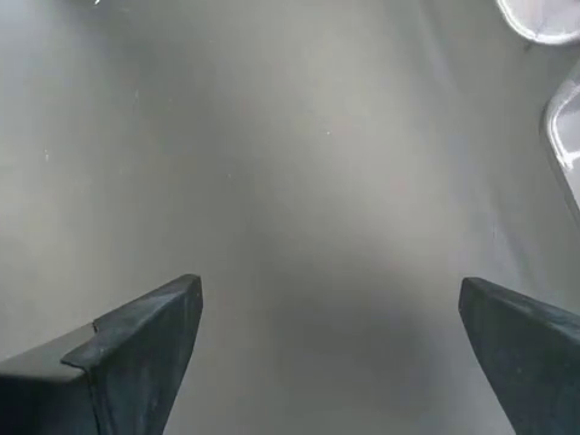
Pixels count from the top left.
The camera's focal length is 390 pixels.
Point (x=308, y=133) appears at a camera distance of 22.5 centimeters.
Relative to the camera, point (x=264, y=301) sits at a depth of 21.5 centimeters.
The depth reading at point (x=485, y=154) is 20.4 centimeters.
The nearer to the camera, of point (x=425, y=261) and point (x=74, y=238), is point (x=425, y=261).
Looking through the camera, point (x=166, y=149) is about 24.2 centimeters away.
